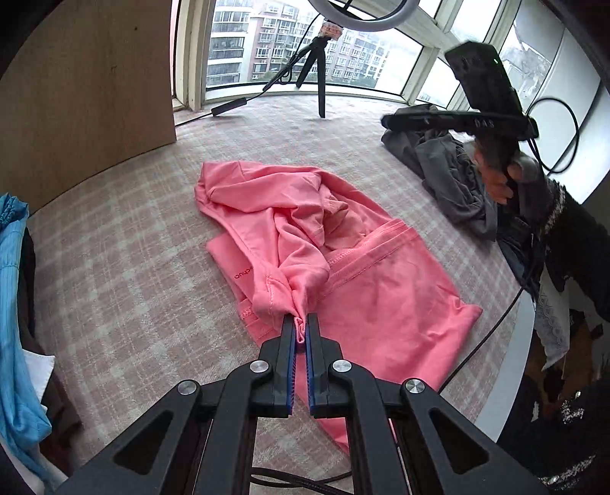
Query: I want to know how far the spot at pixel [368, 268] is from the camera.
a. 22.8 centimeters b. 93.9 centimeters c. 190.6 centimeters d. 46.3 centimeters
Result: a
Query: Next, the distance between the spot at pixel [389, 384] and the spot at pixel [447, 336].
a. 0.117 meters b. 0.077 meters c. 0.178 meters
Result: c
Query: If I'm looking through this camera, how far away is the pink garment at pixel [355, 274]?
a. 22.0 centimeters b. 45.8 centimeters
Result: a
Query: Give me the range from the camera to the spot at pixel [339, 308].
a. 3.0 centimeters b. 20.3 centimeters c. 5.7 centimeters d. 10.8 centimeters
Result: b
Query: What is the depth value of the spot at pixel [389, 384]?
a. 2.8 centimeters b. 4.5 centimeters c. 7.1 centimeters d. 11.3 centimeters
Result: c
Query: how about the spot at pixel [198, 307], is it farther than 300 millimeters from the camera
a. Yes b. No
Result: b
